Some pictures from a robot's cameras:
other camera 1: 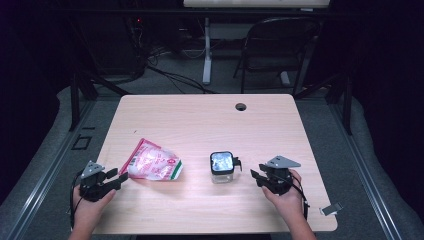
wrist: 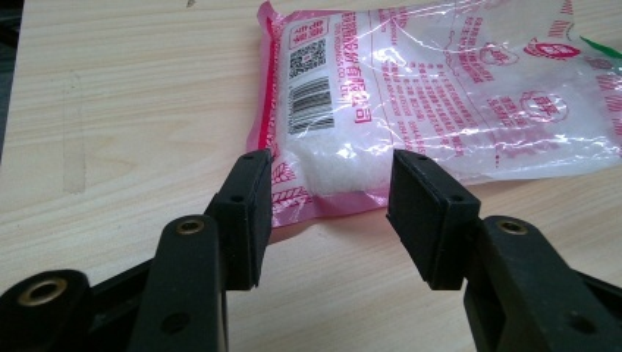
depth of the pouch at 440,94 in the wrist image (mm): 156
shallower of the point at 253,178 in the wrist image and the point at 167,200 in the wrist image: point at 253,178 in the wrist image
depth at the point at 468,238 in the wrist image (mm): 78
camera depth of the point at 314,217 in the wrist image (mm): 154
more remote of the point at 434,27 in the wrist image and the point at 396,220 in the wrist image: point at 434,27 in the wrist image
